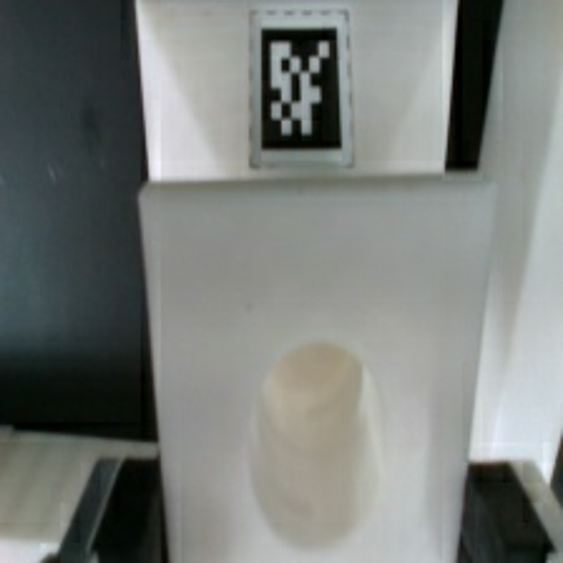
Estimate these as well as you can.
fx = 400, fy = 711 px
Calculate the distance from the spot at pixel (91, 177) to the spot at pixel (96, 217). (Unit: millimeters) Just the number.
7

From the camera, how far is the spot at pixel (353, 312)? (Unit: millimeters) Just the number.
66

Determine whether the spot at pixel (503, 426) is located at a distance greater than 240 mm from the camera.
no

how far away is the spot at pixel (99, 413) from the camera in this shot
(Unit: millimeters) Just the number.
142

